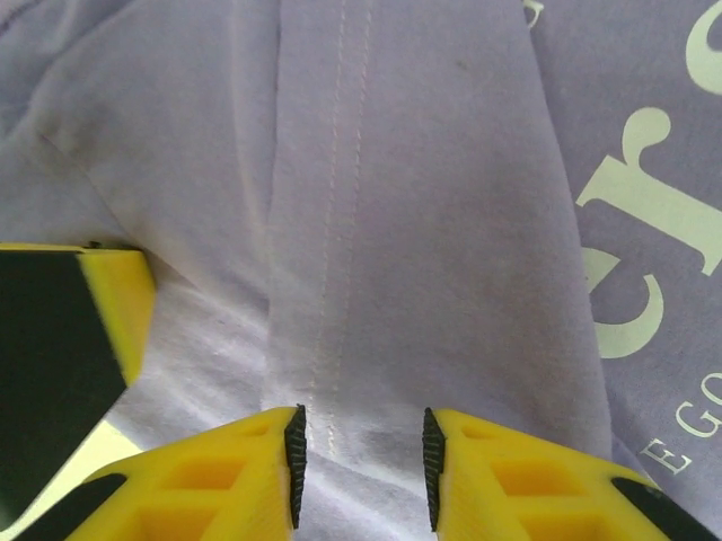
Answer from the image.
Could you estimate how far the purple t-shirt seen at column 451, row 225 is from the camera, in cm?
10.8 centimetres
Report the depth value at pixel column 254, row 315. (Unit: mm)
132 millimetres
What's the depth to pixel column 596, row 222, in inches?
4.1 inches
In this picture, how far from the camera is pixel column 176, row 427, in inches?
5.7 inches
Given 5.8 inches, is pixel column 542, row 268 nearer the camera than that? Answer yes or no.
yes
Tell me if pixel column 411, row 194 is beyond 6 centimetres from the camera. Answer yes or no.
yes
